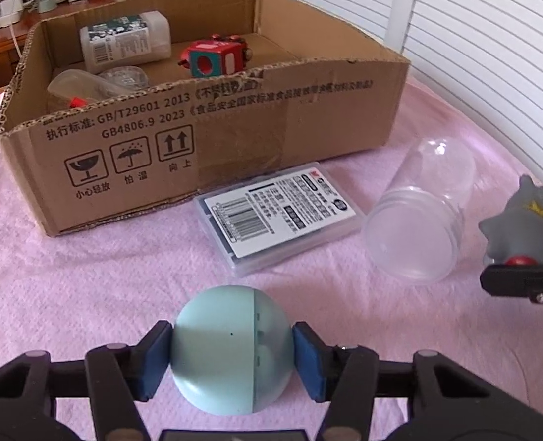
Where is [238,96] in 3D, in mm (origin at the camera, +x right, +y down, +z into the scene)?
(-16, -65, 184)

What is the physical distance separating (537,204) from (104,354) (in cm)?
22.5

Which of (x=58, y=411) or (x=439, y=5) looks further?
(x=439, y=5)

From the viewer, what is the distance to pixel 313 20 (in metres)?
0.30

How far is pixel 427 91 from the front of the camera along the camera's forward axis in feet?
1.22

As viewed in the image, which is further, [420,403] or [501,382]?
[501,382]

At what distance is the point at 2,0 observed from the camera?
71.7 cm

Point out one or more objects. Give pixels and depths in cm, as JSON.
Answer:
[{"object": "pale blue egg-shaped capsule", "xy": [227, 350], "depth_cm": 12.5}, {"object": "cardboard box", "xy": [287, 127], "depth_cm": 21.5}]

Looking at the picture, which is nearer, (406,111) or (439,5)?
(406,111)

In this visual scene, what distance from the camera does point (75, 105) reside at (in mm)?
194

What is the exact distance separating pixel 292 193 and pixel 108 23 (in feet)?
0.85

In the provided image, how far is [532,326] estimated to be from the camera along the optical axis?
180 mm

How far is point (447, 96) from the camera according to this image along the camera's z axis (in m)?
0.56

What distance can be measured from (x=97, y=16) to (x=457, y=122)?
378mm

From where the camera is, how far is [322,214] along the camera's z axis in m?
0.21

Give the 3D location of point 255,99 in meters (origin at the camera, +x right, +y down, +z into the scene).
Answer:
(-0.007, -0.065, 0.190)

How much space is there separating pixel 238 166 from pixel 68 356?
0.14 meters

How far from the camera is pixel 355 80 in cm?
21.2
